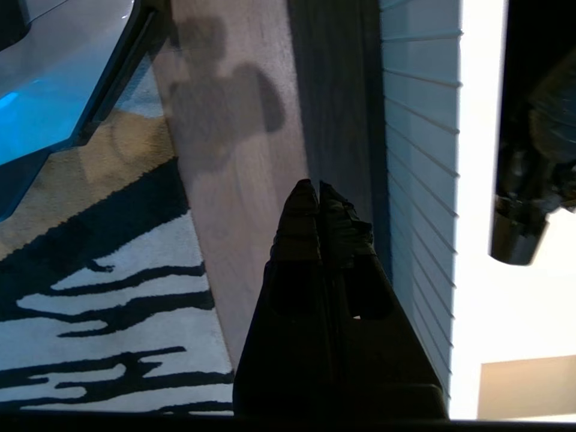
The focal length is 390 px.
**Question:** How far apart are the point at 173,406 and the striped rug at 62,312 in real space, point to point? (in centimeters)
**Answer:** 29.4

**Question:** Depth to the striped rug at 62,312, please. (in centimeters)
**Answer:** 70.3

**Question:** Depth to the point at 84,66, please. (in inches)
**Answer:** 12.9

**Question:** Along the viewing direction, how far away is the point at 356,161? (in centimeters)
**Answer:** 61.5

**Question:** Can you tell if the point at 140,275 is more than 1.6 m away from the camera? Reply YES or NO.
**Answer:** NO.

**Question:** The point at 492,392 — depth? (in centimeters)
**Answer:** 36.0

